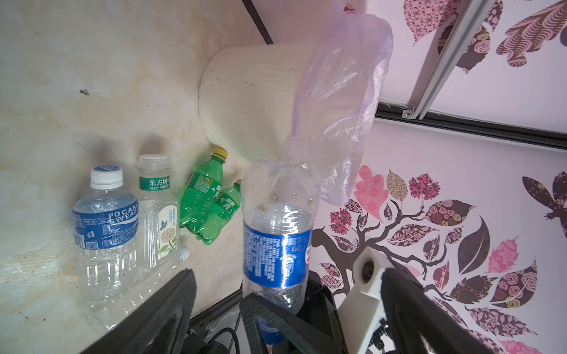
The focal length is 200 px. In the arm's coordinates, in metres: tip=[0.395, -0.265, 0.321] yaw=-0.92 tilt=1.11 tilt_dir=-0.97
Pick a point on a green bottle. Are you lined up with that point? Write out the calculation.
Green bottle: at (225, 207)
Where the gripper would land, going straight down: (24, 152)
Gap right in the image: about 0.206 m
Gap up in the image: about -0.201 m
Image right, in the arm's axes = (cos(yaw), sin(yaw)) = (cos(-0.92), sin(-0.92)) = (0.606, -0.796)
Image up, in the arm's axes = (-sin(yaw), cos(yaw)) = (0.796, 0.606)
Move = gap right * image right + gap up * image up = 0.206 * (0.606, -0.796) + (-0.201) * (0.796, 0.606) = (-0.035, -0.286) m
Target = tip + move = (0.395, -0.265) + (-0.035, -0.286) = (0.360, -0.551) m
Length of the move = sqrt((-0.035)^2 + (-0.286)^2) = 0.288 m
Lined up (within 0.02 m)? 0.288 >= 0.02, so no
